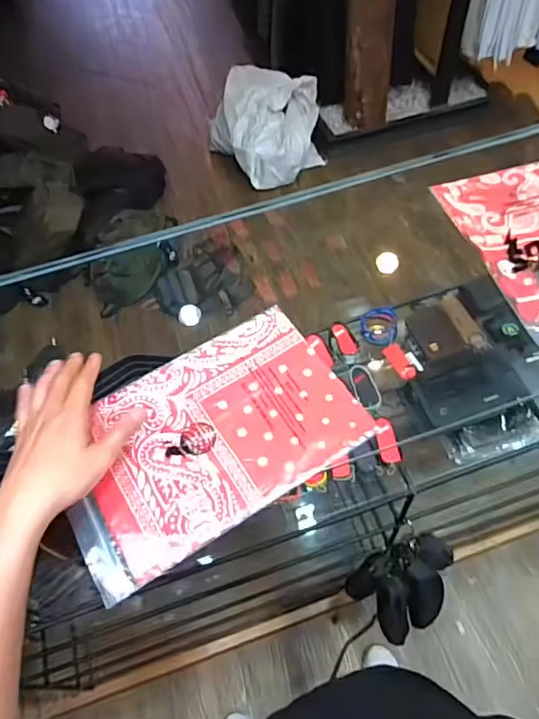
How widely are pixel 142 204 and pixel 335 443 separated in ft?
7.014

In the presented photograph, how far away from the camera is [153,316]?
6.967 feet

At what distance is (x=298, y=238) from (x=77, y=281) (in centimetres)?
99.3

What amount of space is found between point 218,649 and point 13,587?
1180mm

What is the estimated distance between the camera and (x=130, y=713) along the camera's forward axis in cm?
132.3

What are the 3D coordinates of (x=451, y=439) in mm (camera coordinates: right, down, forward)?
(339, 148, 926)

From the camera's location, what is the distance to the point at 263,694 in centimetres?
134.9

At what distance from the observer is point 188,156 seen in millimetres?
2622

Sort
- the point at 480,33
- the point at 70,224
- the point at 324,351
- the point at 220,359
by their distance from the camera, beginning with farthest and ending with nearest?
the point at 480,33, the point at 70,224, the point at 324,351, the point at 220,359

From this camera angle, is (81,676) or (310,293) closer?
(81,676)

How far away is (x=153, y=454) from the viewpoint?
0.504 metres

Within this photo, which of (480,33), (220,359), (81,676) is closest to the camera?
(220,359)

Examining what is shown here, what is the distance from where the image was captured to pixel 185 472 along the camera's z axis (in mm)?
493

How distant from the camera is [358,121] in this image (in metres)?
2.452

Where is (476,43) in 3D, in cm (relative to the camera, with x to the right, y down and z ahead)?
(96.2, -147.0, 231.0)

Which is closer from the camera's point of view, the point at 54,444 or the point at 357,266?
the point at 54,444

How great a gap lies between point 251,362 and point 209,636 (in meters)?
1.133

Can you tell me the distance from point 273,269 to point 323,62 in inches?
42.73

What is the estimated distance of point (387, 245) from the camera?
2.231 m

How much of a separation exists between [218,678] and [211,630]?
123mm

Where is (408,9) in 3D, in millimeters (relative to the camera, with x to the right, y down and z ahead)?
(663, -1663, 2363)

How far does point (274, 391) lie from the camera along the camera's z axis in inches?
21.09

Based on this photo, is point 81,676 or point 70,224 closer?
point 81,676
